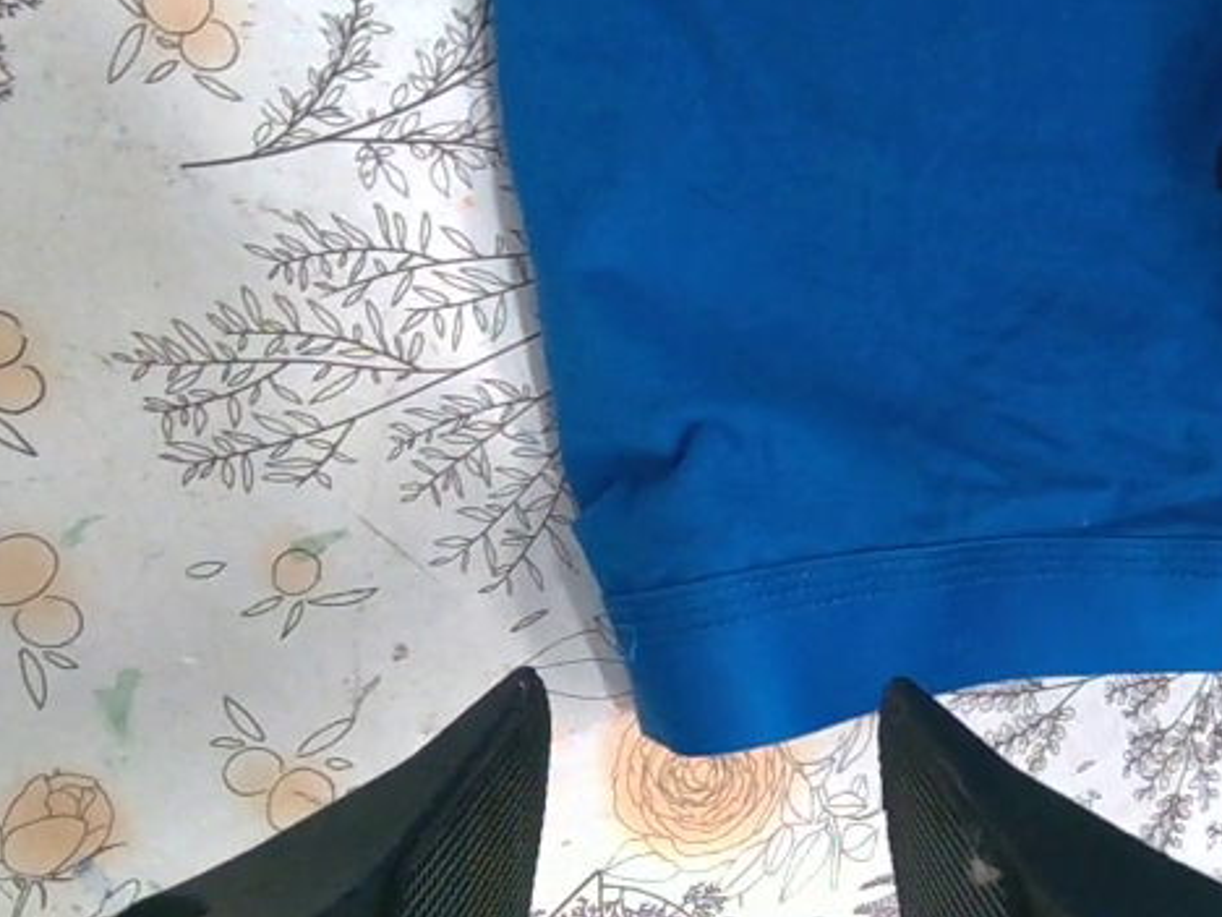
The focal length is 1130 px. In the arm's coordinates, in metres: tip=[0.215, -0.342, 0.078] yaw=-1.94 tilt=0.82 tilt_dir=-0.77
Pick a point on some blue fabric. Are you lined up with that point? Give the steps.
Blue fabric: pixel (925, 309)
Where the gripper would land if lowered vertically: (608, 626)
Gap right in the image: about 0.068 m
Gap up in the image: about 0.056 m
Image right, in the arm's axes = (cos(yaw), sin(yaw)) = (cos(-1.94), sin(-1.94)) = (-0.361, -0.933)
Image up, in the arm's axes = (-sin(yaw), cos(yaw)) = (0.933, -0.361)
Move = gap right * image right + gap up * image up = 0.068 * (-0.361, -0.933) + 0.056 * (0.933, -0.361) = (0.028, -0.084) m
New position = tip + move = (0.215, -0.342) + (0.028, -0.084) = (0.243, -0.426) m
Length of the move = sqrt(0.028^2 + (-0.084)^2) = 0.089 m
Lined up (within 0.02 m)? 0.089 >= 0.02, so no
